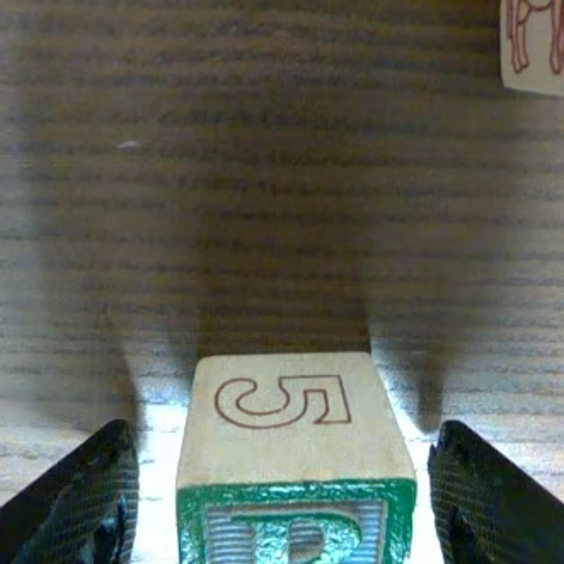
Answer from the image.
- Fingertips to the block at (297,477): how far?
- 29mm away.
